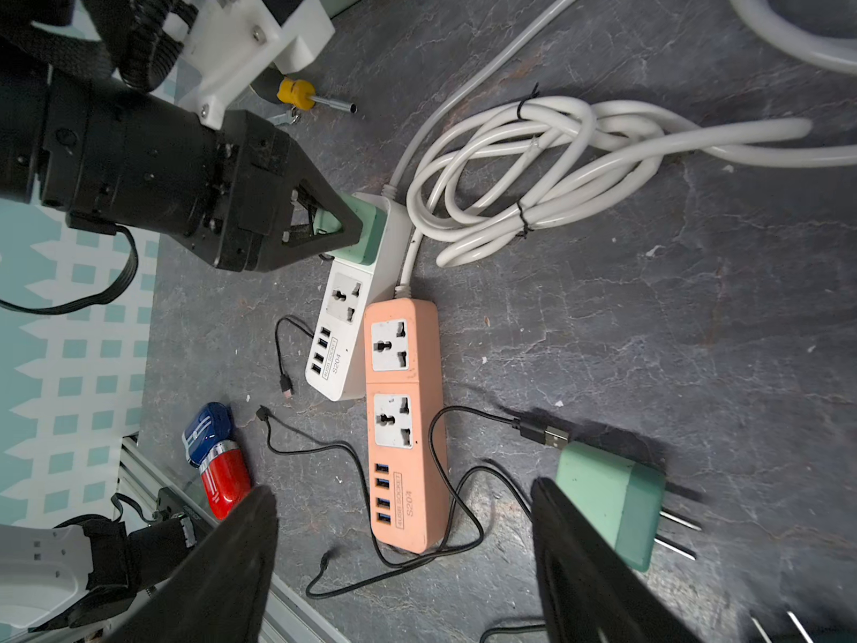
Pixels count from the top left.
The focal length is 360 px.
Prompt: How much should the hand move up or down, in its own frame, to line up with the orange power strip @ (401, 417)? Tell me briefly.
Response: You'd move 8.6 centimeters down.

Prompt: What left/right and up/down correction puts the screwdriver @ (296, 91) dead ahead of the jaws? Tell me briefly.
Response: You'd go 10.9 centimeters to the left and 11.1 centimeters up.

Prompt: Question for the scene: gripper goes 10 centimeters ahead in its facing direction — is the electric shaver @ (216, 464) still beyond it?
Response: yes

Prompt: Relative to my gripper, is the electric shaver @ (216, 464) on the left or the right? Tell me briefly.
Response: Should be left.

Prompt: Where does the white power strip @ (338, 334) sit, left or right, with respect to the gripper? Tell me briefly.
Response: Looks like left.

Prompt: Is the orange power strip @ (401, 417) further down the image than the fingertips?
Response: No.

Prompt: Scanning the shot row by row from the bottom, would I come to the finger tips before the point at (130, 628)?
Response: No.

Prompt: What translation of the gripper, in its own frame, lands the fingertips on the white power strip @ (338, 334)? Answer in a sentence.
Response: It's 5.2 centimeters to the left, 6.0 centimeters down and 19.4 centimeters forward in the gripper's frame.

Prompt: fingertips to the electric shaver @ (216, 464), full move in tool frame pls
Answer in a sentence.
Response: Go 20.5 centimeters to the left, 23.1 centimeters down and 22.1 centimeters forward.

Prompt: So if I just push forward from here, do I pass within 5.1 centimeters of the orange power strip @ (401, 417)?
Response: no

